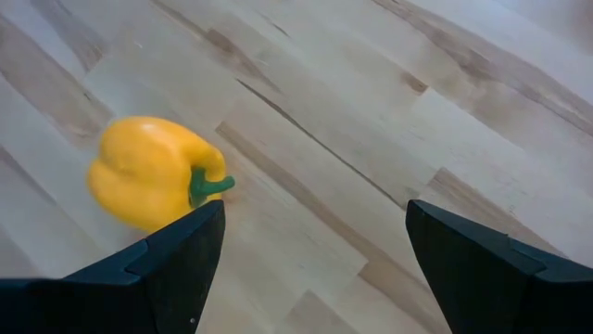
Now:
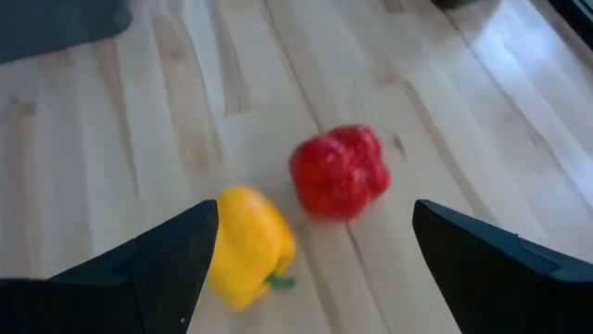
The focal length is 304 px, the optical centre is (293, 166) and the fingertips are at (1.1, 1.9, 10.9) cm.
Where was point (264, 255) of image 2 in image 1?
[165, 166]
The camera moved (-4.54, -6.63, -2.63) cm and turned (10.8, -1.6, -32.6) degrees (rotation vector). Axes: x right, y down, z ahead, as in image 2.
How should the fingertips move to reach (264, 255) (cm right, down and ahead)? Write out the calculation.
In image 1: (165, 166)
Lens distortion: small
Corrected for the turn = (165, 166) rotated by (-10.8, 1.6, 32.6) degrees = (179, 154)
Parallax in y = 154 - 255 = -101 px
Pixels from centre = 154 - 166 = -12 px
Depth = (focal length * move down - pixels from centre * move ahead) / parallax = (304 * (-6.63) - (-12) * (-2.63)) / (-101) = (-2015.52 - 31.56) / (-101) = -2047.08 / (-101) = 20.3 cm
Right of the camera = (x - centre x) * depth / focal length = (264 - 293) * 20.3 / 304 = -1.9 cm
Down from the camera = (y - centre y) * depth / focal length = (255 - 166) * 20.3 / 304 = 5.9 cm
From the fingertips = (right, down, depth) - fingertips = (-1.9, 5.9, 20.3) - (1.1, 1.9, 10.9) = (-3.0, 4.0, 9.4) cm
Between the fingers? no
